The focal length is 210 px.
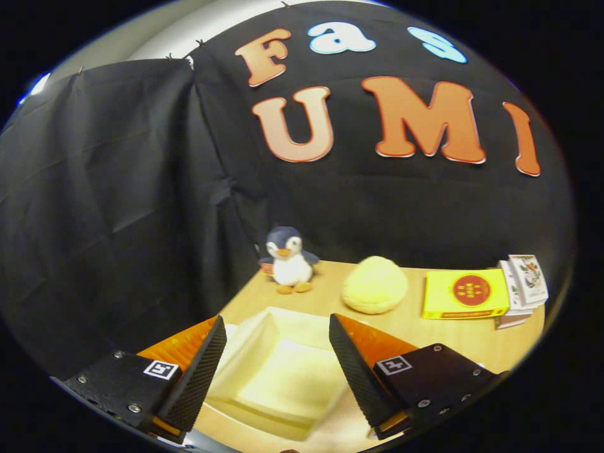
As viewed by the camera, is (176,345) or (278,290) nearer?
(176,345)

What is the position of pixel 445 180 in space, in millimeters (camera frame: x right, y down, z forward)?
(446, -162, 505)

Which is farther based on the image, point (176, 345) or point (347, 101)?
point (347, 101)

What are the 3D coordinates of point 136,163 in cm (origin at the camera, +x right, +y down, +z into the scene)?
(-64.3, -30.2, 59.1)

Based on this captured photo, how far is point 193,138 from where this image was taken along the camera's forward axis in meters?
0.770

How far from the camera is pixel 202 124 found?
77.1 cm

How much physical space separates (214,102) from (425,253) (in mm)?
1138

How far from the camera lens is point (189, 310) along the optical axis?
2.637ft

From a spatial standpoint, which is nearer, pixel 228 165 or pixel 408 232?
pixel 408 232

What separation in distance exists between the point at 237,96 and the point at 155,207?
63.7 cm

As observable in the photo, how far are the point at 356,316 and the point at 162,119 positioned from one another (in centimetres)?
112.8

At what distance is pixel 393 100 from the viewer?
45.7 cm

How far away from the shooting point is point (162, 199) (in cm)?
70.5

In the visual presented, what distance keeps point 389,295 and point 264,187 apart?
68.2 cm

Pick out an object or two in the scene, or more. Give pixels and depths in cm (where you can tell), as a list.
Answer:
- wooden table [431,328]: 38.3 cm
- flat yellow packet [464,292]
- plush penguin [287,259]: 57.9 cm

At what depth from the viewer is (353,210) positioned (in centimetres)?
71.8

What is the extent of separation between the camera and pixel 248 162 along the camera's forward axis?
0.816 meters

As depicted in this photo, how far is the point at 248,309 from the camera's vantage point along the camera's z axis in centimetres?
57.5
